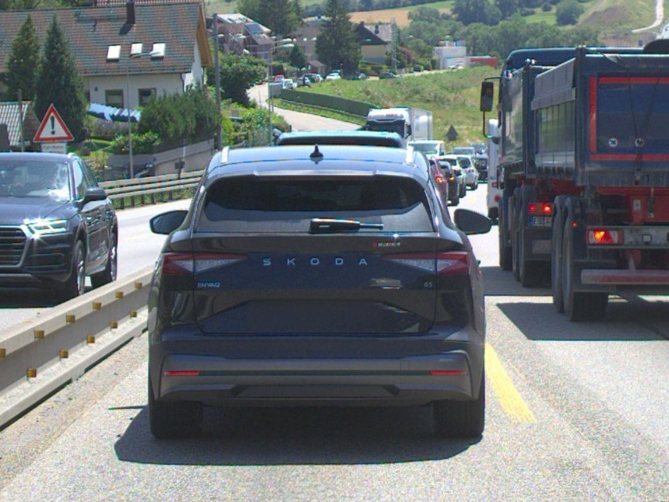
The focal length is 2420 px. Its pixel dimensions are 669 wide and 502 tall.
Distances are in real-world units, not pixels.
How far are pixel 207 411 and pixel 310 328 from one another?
0.66 metres

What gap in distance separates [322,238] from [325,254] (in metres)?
0.09

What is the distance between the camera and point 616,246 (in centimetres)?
2150

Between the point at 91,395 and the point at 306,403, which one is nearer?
the point at 306,403

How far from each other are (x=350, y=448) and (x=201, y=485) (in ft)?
4.99

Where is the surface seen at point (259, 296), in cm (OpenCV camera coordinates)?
(-38, 23, 1211)

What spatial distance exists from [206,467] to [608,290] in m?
10.4

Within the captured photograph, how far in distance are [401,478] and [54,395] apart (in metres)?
3.93

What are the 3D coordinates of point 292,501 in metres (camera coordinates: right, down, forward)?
(-0.19, 1.12, 10.88)

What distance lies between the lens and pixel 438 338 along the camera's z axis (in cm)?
1212

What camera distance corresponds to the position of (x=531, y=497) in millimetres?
10988

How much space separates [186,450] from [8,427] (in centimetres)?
144

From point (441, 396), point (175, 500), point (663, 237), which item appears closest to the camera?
point (175, 500)

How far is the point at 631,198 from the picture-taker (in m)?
22.2

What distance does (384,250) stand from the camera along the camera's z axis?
12067 millimetres

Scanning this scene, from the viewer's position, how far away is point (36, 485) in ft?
37.7

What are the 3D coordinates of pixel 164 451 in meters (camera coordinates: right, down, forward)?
(-0.89, 1.04, 12.69)

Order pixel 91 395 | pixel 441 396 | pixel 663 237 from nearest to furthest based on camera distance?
pixel 441 396, pixel 91 395, pixel 663 237

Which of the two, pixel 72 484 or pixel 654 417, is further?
pixel 654 417

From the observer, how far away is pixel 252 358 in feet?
39.5

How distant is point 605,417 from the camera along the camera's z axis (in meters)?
14.3

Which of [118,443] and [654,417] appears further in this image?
[654,417]

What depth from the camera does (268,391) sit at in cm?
1208
